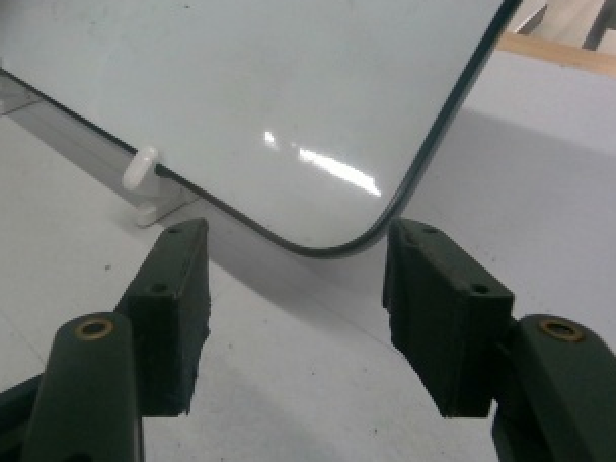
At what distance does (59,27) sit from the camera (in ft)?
0.82

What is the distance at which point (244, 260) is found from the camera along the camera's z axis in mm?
204

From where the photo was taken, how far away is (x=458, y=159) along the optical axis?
0.27m

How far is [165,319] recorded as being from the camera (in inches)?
2.79

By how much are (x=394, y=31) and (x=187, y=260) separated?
0.437ft

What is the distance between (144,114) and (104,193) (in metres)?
0.05

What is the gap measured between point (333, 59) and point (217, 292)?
10.8cm

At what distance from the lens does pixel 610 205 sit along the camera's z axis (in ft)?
0.80

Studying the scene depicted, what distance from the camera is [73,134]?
27.1 cm

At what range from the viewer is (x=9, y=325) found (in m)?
0.17

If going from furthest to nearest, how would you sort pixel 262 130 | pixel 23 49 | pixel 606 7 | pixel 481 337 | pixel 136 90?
pixel 606 7 > pixel 23 49 > pixel 136 90 > pixel 262 130 > pixel 481 337

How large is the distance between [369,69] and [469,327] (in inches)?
4.92

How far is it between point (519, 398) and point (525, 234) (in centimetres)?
17.3

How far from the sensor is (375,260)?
0.21 meters

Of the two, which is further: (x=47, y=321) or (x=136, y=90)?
(x=136, y=90)

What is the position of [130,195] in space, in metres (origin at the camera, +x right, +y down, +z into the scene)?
(-0.097, -0.019, 0.232)

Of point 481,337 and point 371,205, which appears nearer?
point 481,337

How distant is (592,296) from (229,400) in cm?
15.8

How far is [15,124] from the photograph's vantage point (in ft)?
0.91

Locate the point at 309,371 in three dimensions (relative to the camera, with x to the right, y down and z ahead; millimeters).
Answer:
(0, 53, 167)

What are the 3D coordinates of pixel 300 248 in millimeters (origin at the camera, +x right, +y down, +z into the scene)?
(-3, 7, 168)

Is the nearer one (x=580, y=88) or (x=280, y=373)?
(x=280, y=373)

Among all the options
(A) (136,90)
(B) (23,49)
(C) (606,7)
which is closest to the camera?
(A) (136,90)
